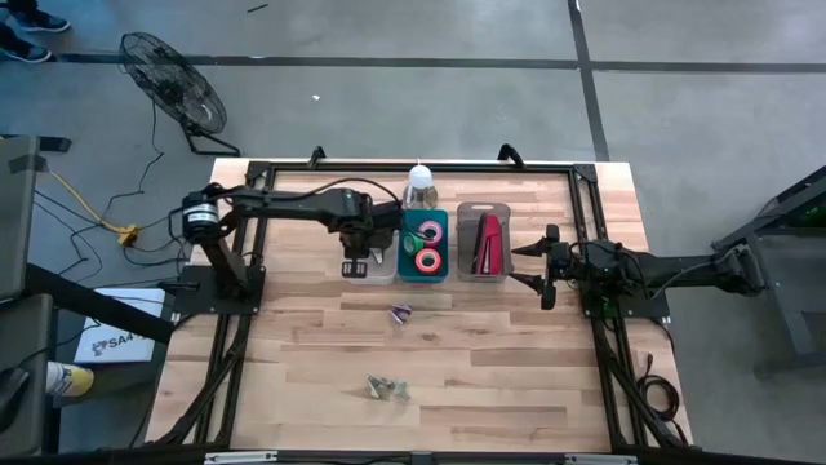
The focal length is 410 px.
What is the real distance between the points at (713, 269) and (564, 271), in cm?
29.5
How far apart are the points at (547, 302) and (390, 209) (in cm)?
38.1
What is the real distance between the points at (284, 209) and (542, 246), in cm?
55.8
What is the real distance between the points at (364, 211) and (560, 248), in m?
0.408
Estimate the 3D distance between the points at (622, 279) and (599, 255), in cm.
8.3
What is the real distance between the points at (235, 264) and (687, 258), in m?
0.957
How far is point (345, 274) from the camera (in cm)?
91.7
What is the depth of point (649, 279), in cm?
83.9
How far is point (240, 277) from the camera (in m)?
0.901
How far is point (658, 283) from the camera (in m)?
0.894
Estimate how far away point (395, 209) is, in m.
0.834
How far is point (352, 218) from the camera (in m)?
0.778
